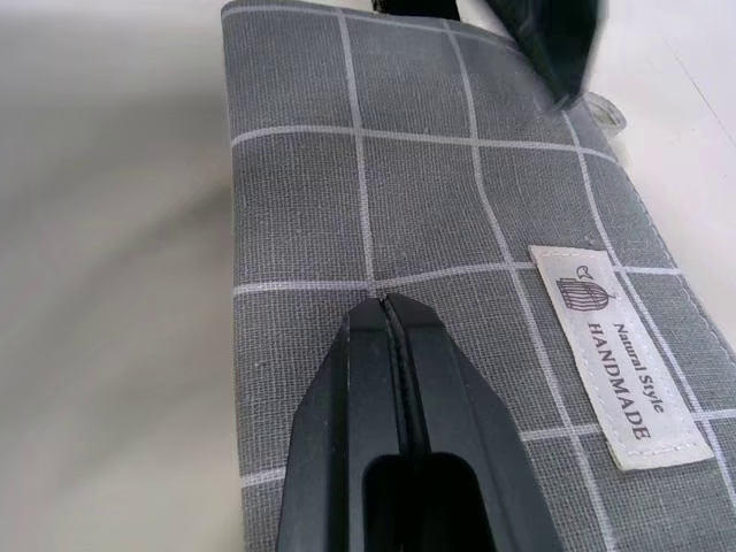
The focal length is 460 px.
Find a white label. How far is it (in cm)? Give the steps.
Location: (606, 351)
Opposite edges: (551, 246), (669, 466)
Apparent span = √((669 − 551)² + (466 − 246)²) = 250 px
True span ≈ 5.5 cm
Distance = focal length × true span ÷ apparent span = 460 × 5.5 ÷ 250 = 10.1 cm
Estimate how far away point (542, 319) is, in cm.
10.6
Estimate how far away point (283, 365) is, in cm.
9.3
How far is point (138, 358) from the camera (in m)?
0.104
